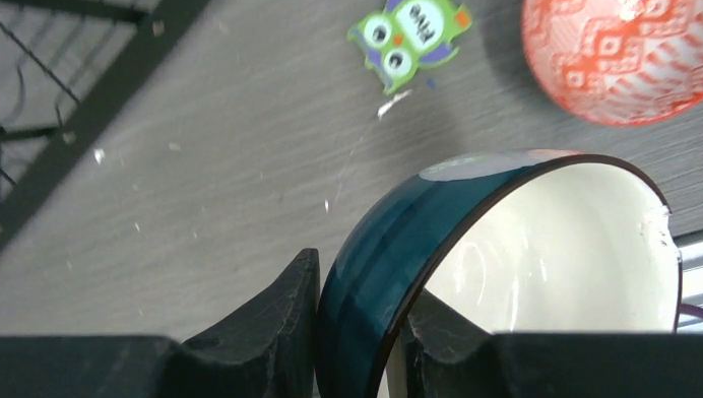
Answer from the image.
Operator: Depth reading at the dark teal cream-lined bowl near x=504, y=268? Roughly is fine.
Robot: roughly 174 mm
Operator: Quick one: depth of the red patterned bowl near x=646, y=34? Roughly is fine.
Robot: roughly 257 mm
Operator: How big is the depth gap between pixel x=107, y=237 and pixel x=406, y=65? Roughly is fine.
Robot: roughly 83 mm
Operator: What's the extra depth of pixel x=93, y=135 beyond pixel x=337, y=284? Roughly is fine.
Robot: roughly 191 mm
Operator: please estimate depth for pixel x=224, y=246
Roughly is fine.
Robot: roughly 350 mm
Operator: Distance between pixel x=337, y=284 and the dark teal cream-lined bowl near x=504, y=268 please
Roughly is fine.
Robot: roughly 84 mm
Operator: Compute the depth of pixel x=686, y=287 in camera coordinates. Roughly is fine.
Robot: roughly 307 mm
